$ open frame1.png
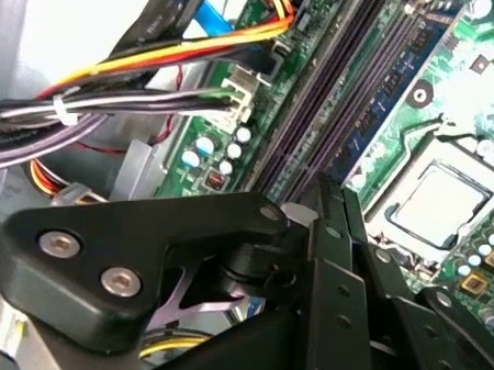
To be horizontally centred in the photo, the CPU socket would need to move left.
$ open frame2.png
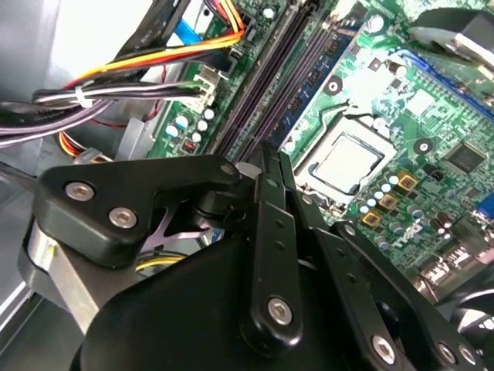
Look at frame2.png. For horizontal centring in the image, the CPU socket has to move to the left.
